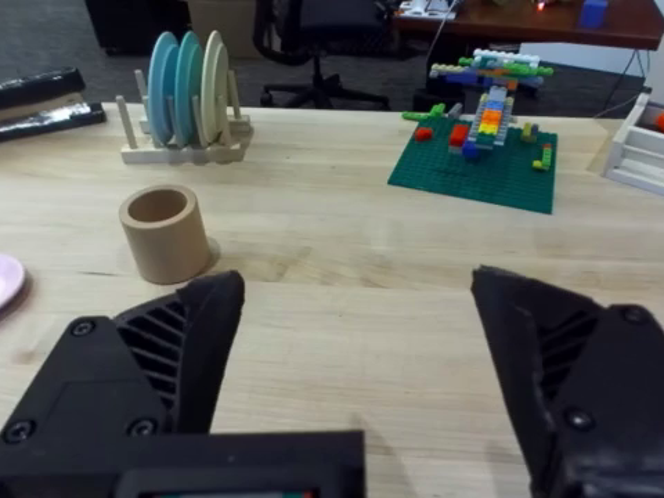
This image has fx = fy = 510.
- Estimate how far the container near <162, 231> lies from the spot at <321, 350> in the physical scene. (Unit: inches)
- approximately 5.8 inches
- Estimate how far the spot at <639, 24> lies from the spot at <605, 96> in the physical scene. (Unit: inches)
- approximately 62.0 inches
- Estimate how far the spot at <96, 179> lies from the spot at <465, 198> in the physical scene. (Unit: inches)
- approximately 14.8 inches
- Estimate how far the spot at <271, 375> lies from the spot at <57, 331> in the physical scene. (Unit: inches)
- approximately 6.5 inches
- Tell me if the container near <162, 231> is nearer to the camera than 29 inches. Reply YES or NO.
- YES
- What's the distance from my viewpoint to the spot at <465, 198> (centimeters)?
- approximately 49.0 centimeters
